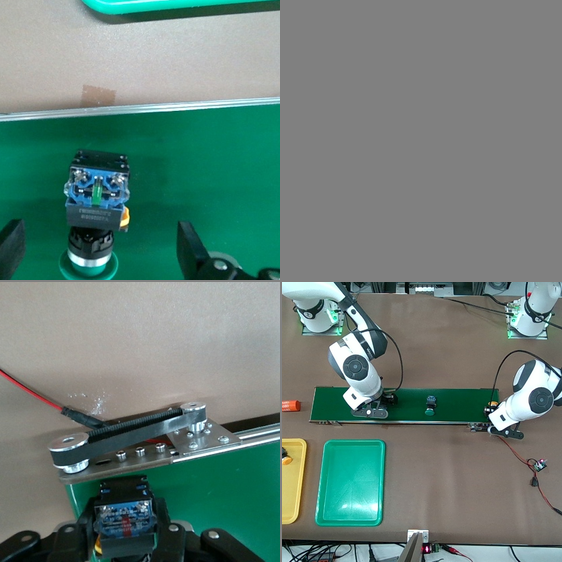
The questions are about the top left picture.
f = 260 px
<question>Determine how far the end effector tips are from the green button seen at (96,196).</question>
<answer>0.046 m, roughly.</answer>
